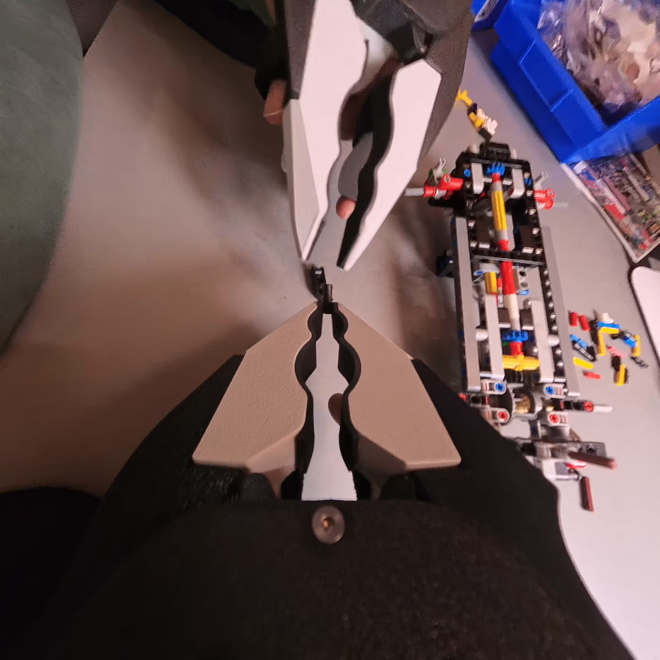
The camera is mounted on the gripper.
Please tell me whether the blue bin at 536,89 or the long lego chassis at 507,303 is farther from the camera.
My answer is the blue bin.
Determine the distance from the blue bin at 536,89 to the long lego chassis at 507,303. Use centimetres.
It's about 34.4 centimetres.
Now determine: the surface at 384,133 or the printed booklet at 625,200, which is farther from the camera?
Farther: the printed booklet at 625,200
